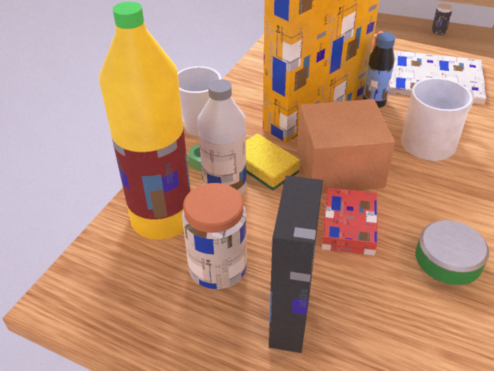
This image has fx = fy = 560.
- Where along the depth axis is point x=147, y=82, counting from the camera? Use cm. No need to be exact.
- 59 centimetres
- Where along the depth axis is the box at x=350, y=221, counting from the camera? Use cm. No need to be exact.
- 74 centimetres
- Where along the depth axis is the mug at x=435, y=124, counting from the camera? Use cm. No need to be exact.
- 82 centimetres
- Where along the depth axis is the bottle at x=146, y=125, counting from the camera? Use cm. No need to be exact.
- 62 centimetres
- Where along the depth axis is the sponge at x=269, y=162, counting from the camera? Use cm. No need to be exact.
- 83 centimetres
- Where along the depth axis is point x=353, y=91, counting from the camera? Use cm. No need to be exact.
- 97 centimetres
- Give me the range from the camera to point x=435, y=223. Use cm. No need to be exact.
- 72 centimetres
